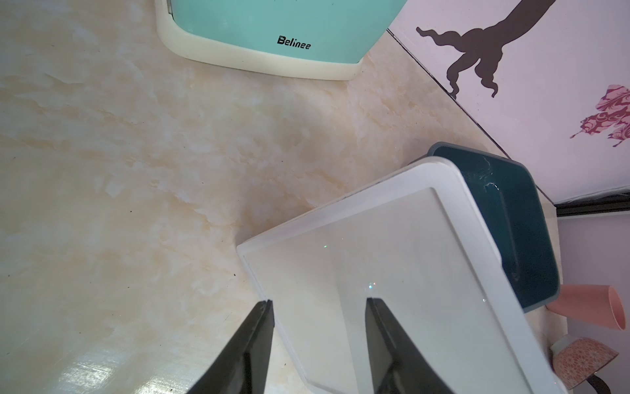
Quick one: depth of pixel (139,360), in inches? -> 7.4 in
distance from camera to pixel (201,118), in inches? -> 10.0 in
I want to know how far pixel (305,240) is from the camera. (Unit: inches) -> 6.4 in
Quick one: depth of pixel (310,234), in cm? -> 15.6 cm
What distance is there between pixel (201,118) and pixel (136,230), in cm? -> 12.8 cm
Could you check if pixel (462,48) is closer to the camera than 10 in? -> no
